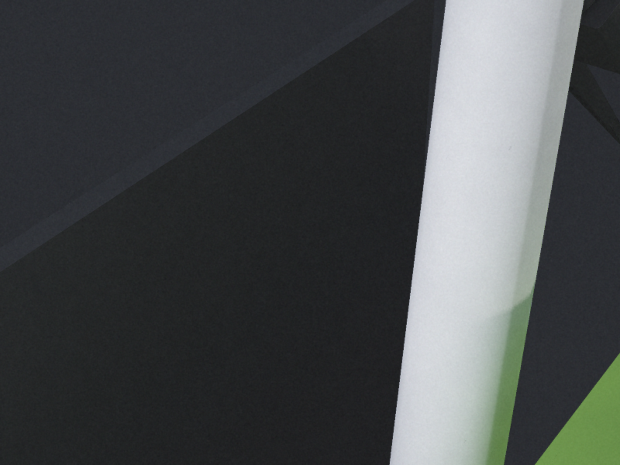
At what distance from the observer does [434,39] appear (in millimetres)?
2900

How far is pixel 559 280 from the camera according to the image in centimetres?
225.4

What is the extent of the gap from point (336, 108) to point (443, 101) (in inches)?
27.52

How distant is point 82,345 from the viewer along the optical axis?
1033mm

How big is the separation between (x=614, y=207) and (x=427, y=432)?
1.917m

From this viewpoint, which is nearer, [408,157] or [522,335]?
[522,335]

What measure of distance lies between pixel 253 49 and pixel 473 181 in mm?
2391

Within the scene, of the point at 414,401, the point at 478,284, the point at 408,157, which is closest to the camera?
the point at 478,284

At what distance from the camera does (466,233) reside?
0.520 metres

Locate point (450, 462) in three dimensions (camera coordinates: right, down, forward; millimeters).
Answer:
(58, 95, 571)

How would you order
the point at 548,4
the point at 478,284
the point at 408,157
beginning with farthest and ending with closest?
the point at 408,157 > the point at 478,284 > the point at 548,4

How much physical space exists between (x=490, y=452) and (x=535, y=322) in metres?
1.623

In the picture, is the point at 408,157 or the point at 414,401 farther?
the point at 408,157

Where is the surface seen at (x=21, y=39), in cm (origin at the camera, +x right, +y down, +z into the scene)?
(-60.5, -40.5, 289.9)

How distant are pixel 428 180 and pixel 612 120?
0.521 metres

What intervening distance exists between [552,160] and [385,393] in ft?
3.347

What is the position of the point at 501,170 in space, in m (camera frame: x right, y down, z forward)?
(0.070, -0.023, 0.506)

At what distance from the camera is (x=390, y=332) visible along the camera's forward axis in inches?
57.70

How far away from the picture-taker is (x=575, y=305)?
2203mm

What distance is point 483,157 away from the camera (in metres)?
0.504

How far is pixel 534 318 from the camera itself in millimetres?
2177

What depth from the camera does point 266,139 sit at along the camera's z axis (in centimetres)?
113.1
